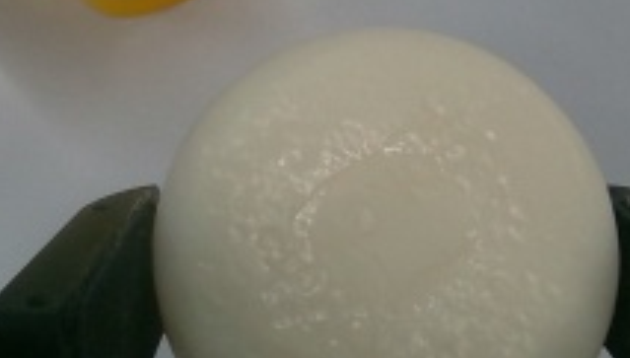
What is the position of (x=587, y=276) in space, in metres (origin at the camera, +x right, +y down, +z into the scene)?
(0.031, 0.011, 0.073)

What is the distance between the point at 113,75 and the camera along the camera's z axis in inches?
7.50

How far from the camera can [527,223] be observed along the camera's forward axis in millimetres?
72

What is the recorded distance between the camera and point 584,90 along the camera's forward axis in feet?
0.577

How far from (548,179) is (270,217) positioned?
0.107ft

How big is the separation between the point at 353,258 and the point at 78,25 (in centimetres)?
15.6

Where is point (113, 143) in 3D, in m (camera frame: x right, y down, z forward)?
(-0.058, -0.010, 0.186)

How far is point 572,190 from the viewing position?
75 millimetres

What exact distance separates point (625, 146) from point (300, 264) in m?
0.133

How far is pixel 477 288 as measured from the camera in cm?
7.0

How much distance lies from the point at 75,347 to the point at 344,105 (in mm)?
39

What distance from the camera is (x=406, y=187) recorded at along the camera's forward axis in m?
0.072

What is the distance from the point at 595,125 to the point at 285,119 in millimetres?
126

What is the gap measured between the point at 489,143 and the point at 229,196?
3.1 cm

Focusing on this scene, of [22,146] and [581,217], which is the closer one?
[581,217]

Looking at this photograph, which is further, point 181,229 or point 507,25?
point 507,25

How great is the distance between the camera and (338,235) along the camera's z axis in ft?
0.234

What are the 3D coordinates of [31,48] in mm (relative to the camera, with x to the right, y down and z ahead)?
(-85, -39, 195)

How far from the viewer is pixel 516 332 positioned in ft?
0.228

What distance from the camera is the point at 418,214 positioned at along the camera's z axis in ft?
0.235
